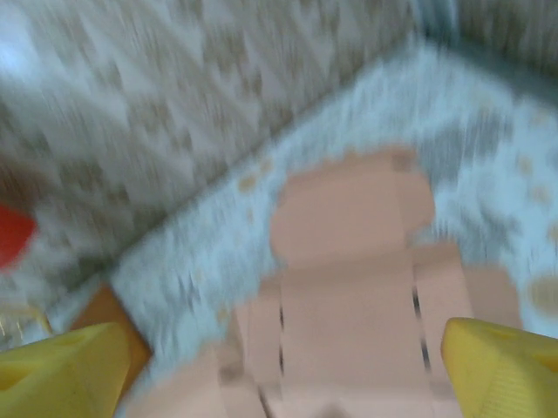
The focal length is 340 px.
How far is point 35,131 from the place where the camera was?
45.1cm

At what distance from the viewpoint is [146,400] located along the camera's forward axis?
1.431 ft

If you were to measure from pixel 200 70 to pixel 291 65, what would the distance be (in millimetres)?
134

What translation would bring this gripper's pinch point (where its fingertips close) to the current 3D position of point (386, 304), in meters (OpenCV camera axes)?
(0.101, 0.057, 0.235)

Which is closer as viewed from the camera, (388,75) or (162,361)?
(162,361)

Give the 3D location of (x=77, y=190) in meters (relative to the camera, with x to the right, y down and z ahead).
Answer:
(-0.320, -0.029, 0.528)

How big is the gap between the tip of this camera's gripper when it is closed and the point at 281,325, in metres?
0.30

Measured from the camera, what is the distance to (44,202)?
522mm

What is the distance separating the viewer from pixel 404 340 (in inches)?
11.98

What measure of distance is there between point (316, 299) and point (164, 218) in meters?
0.36

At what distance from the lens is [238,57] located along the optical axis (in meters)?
0.47

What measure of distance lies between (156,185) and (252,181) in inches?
6.49

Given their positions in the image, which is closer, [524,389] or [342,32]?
[524,389]

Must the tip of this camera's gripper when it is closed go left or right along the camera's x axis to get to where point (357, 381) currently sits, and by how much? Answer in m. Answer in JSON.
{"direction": "right", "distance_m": 0.069}

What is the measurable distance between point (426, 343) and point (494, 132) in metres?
0.24

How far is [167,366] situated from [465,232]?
397 millimetres

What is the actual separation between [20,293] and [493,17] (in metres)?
0.88

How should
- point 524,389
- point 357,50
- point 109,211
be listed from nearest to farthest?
1. point 524,389
2. point 357,50
3. point 109,211

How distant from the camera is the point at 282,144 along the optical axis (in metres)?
0.56

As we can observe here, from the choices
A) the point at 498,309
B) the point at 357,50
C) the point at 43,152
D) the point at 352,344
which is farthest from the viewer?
the point at 357,50

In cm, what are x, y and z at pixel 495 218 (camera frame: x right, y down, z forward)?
(20.9, 0.9, 33.0)

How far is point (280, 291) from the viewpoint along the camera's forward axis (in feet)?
1.29

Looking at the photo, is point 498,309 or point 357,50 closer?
point 498,309

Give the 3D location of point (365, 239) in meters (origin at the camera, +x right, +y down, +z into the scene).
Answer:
(0.094, 0.034, 0.382)

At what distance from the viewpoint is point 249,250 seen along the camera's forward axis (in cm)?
47.6

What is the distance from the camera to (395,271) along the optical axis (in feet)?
1.12

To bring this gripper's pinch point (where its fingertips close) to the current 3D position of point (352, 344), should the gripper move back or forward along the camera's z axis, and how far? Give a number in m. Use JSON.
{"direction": "forward", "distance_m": 0.233}
